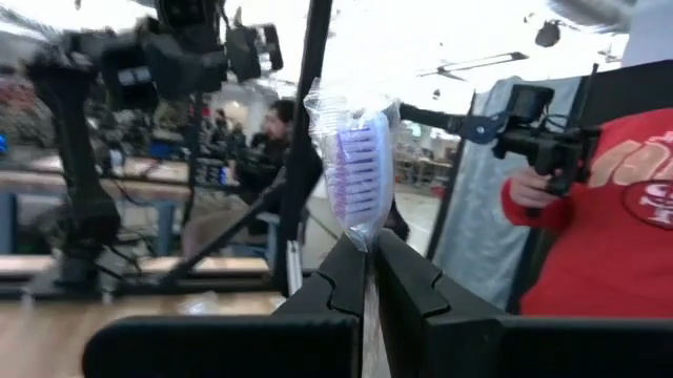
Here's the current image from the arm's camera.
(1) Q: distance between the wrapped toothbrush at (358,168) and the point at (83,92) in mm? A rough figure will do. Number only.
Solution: 694
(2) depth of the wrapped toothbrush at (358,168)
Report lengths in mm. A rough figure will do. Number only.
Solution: 92
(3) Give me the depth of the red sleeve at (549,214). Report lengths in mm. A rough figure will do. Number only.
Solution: 685
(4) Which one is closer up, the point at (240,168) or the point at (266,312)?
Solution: point at (266,312)
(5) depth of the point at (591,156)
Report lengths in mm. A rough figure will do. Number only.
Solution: 597
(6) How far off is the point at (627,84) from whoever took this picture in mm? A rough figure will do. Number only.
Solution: 1557
